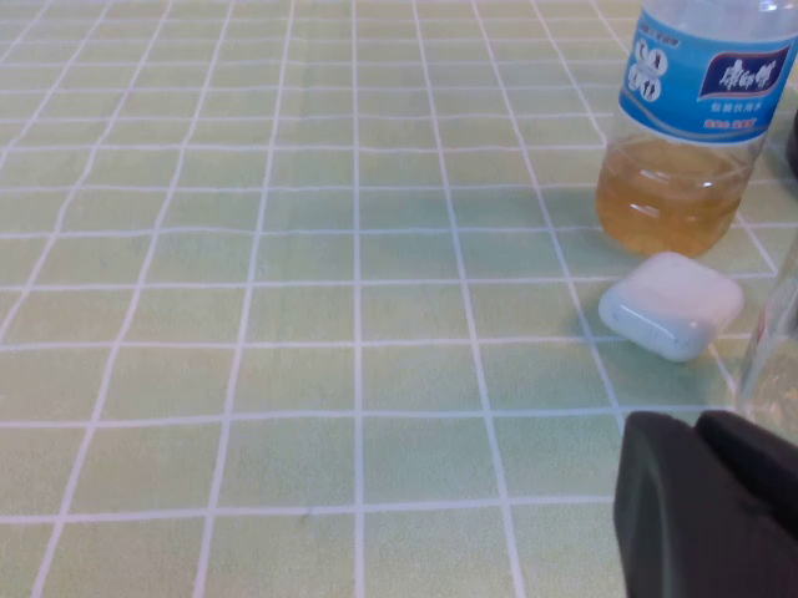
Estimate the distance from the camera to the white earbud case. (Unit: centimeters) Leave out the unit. 30.1
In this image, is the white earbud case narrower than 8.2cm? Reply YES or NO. YES
